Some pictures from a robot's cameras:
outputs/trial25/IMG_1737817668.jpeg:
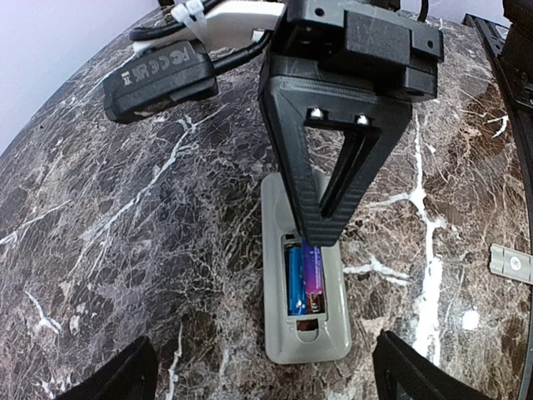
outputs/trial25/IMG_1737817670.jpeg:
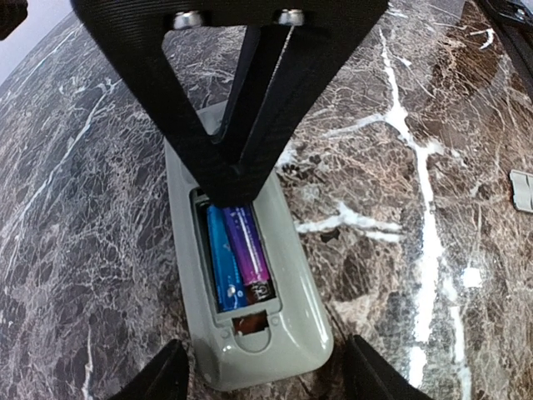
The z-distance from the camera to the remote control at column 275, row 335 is 3.4 inches.
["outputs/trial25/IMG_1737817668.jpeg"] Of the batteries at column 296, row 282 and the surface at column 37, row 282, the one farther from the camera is the surface at column 37, row 282.
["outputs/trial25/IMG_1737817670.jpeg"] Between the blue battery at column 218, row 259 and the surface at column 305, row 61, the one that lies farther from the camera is the blue battery at column 218, row 259.
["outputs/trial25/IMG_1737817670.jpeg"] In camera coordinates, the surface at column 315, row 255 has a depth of 4.6 inches.
